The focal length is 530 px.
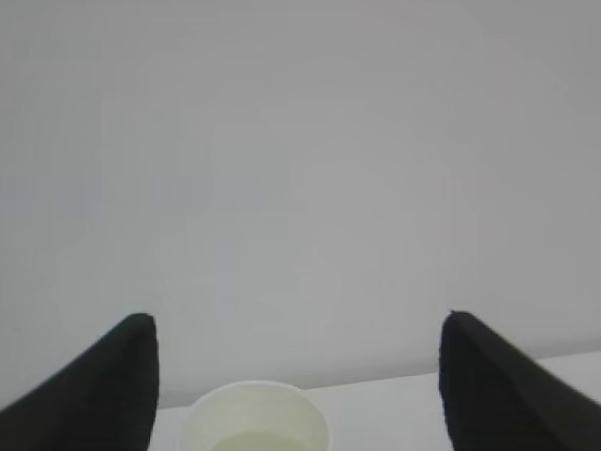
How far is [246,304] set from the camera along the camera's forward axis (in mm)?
482

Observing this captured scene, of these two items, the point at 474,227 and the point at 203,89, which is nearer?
the point at 203,89

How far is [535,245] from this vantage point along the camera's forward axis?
510 mm

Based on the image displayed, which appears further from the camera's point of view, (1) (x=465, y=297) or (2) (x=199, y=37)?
(1) (x=465, y=297)

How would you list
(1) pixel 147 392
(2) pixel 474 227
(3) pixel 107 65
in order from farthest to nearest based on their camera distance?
(2) pixel 474 227, (3) pixel 107 65, (1) pixel 147 392

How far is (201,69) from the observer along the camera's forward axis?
386mm

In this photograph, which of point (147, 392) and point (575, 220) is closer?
point (147, 392)

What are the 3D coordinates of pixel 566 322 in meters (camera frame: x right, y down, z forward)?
(0.271, 0.098, 0.558)

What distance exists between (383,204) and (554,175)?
157mm

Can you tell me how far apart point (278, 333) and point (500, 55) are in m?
0.304

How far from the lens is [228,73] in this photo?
15.39 inches

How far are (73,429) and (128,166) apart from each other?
351mm

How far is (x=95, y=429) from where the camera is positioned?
3.47 inches

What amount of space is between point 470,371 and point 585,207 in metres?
0.462

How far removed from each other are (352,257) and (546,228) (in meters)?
0.183

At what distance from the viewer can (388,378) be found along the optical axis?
1.775 feet

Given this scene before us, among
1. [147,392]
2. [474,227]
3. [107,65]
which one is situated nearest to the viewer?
[147,392]

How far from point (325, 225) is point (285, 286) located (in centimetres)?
6.8

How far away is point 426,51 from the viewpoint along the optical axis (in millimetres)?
412

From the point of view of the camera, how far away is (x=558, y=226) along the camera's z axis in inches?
19.89

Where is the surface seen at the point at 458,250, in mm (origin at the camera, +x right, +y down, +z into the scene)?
(145, 23, 497)

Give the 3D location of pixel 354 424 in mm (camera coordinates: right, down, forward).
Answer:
(46, 168, 460)

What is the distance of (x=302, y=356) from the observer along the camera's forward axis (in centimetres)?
51.8
